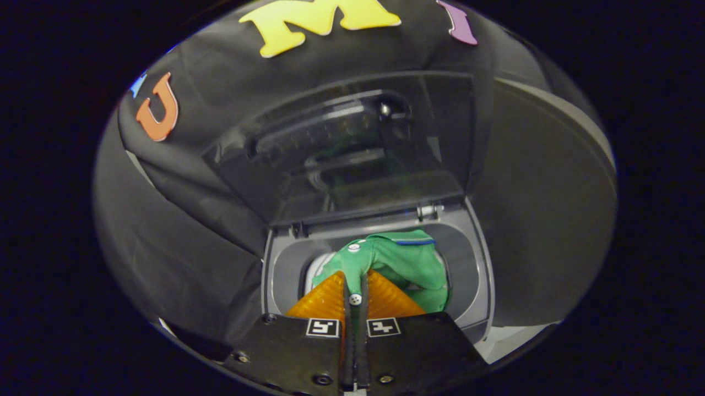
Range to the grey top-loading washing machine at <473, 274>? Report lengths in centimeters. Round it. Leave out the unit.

22

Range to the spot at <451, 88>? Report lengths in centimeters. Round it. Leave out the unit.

13

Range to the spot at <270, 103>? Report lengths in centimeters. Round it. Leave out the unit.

38

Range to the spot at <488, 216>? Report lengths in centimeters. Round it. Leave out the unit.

23

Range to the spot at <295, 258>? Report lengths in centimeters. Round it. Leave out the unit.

36

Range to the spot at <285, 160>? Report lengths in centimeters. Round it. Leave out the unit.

20

